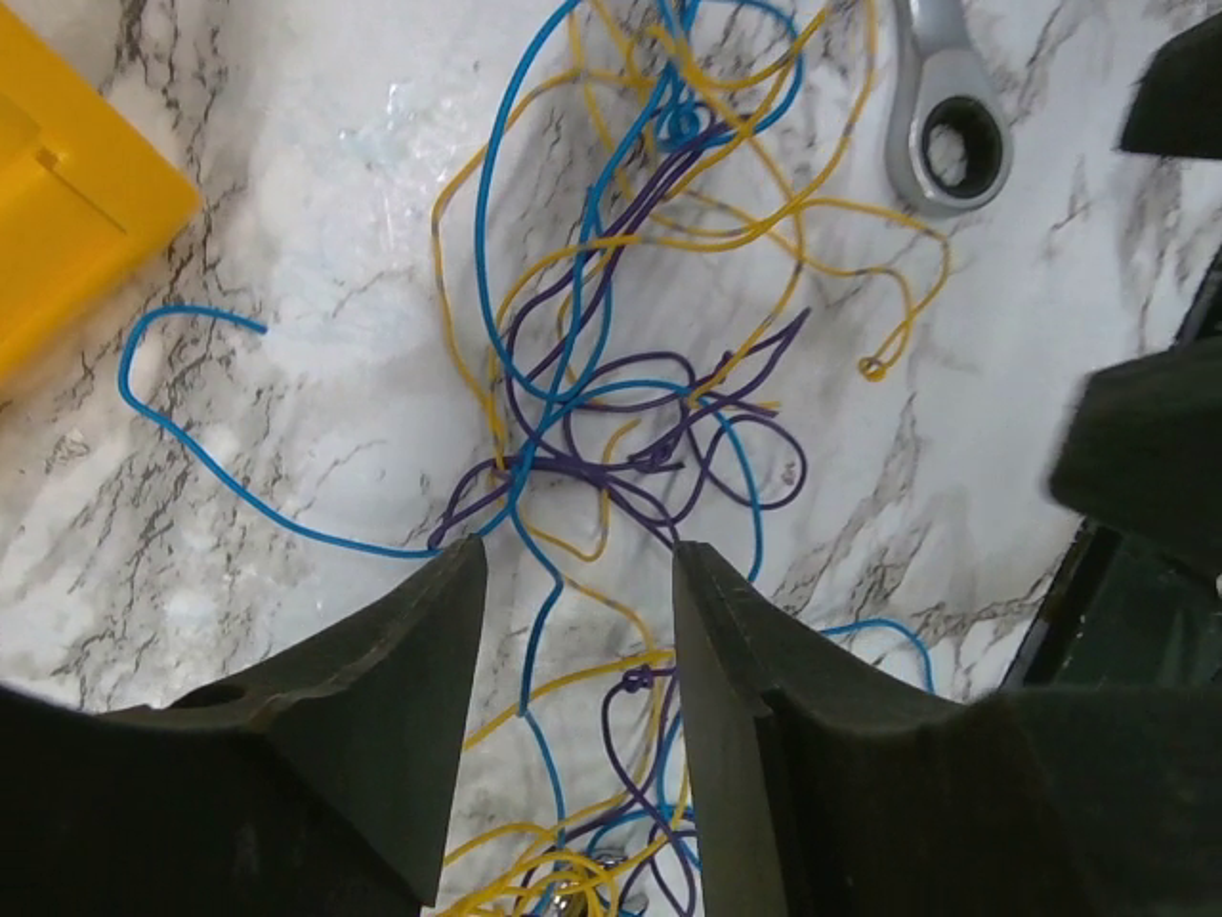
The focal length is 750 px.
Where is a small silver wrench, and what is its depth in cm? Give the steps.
Pixel: (944, 90)
Edge pixels: (892, 107), (999, 107)
Size in the image = 999 − 892 = 107 px
Actual size ≈ 3.1 cm
Distance = focal length × actual size / size in the image = 750 × 3.1 / 107 = 21.7 cm
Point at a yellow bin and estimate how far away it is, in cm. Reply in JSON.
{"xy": [90, 199], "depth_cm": 13.6}
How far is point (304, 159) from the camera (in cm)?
17.8
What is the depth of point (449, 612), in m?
0.119
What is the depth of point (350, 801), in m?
0.077
